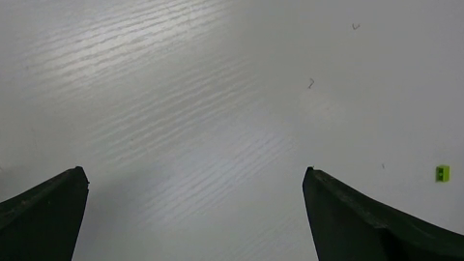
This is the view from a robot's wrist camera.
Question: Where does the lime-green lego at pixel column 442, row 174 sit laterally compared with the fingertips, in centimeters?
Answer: 24.1 centimetres right

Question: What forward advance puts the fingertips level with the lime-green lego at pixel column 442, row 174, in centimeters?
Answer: Approx. 12.7 centimetres

